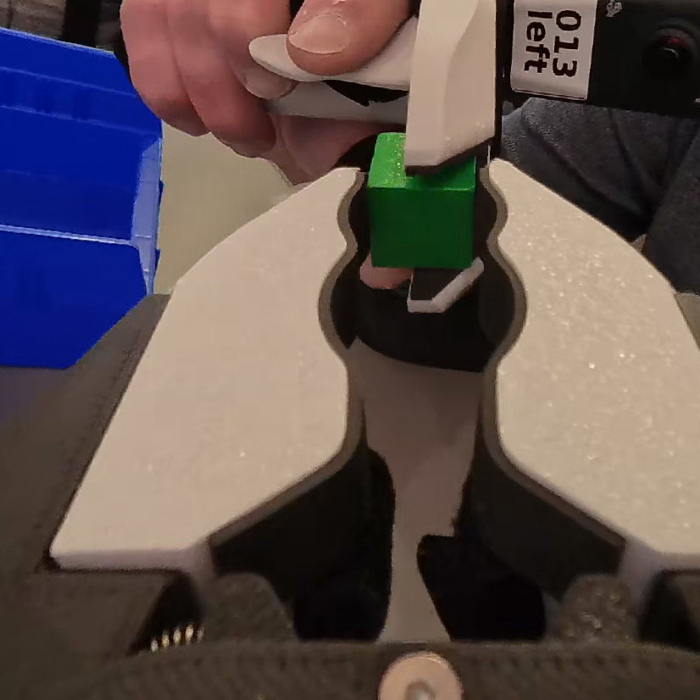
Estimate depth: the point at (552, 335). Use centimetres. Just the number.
8.5
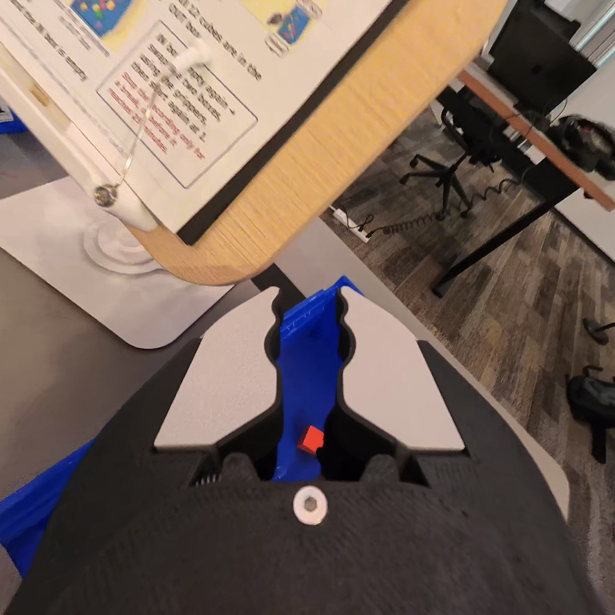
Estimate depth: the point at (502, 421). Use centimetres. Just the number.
6.8
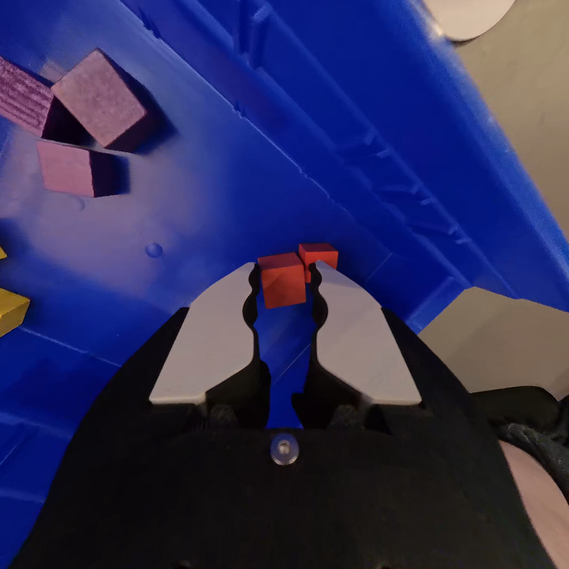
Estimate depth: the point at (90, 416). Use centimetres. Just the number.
5.8
